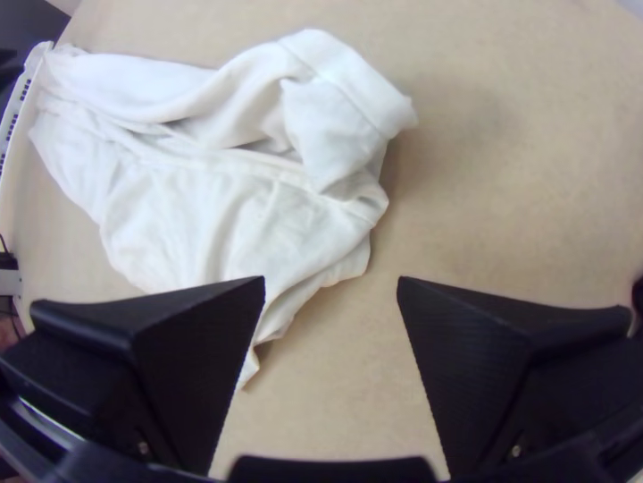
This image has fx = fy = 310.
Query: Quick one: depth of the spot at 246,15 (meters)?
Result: 0.215 m
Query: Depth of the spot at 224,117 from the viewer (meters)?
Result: 0.162 m
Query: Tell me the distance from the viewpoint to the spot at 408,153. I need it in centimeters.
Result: 17.6 cm
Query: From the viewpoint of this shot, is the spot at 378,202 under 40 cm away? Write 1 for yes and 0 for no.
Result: 1
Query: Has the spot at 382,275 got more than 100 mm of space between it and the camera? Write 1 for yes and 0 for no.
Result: 1
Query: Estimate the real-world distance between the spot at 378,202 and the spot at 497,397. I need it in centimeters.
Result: 11.6 cm
